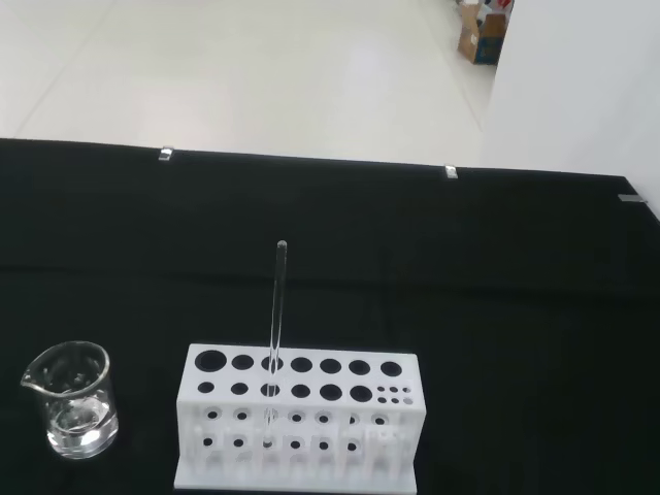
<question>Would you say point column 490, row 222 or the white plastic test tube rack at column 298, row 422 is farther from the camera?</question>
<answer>point column 490, row 222</answer>
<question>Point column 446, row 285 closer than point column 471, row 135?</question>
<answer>yes</answer>
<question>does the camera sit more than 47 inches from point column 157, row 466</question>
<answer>no</answer>
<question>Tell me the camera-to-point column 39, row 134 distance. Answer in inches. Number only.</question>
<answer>98.1</answer>
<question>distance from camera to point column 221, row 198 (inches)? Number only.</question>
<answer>38.8</answer>
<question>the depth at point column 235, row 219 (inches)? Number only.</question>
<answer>37.2</answer>
